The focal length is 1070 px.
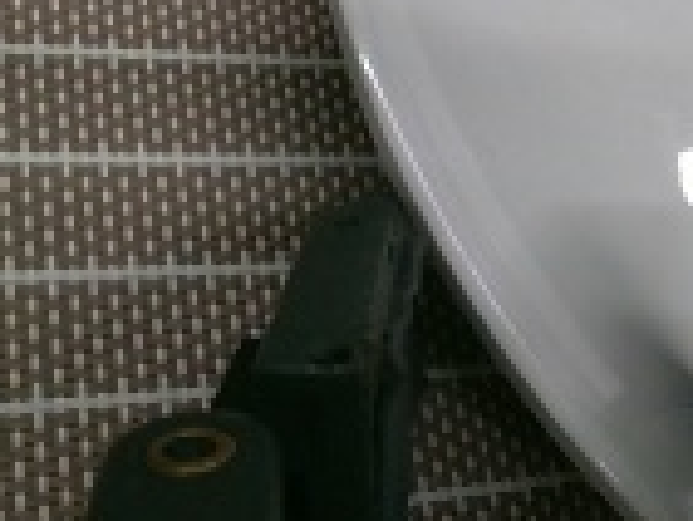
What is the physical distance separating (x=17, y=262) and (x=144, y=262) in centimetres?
1.2

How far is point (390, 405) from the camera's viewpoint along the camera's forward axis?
0.254 feet

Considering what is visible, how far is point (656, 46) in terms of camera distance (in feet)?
0.415

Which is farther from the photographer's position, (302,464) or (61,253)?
(61,253)

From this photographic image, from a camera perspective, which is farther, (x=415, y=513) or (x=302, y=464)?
(x=415, y=513)

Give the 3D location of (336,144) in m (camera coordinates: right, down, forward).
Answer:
(-0.001, -0.013, 0.123)

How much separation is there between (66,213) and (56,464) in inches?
1.00

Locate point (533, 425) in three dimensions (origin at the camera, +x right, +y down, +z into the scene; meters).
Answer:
(0.020, 0.017, 0.109)

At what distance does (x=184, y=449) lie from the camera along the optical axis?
0.072m

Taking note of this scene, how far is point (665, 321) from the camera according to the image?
0.334 ft

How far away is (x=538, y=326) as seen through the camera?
0.094 meters

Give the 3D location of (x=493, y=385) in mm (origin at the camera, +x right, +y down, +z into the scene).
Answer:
(15, 12, 104)

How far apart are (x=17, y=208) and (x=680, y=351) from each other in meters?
0.067

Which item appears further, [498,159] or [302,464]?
[498,159]

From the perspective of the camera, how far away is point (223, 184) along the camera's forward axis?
118mm

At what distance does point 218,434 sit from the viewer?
2.84 inches

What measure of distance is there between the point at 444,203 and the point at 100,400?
0.039 metres

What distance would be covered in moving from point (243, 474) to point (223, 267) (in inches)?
1.89

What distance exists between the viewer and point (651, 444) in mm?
92

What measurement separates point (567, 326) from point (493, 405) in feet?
0.045

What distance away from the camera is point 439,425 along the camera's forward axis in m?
0.112
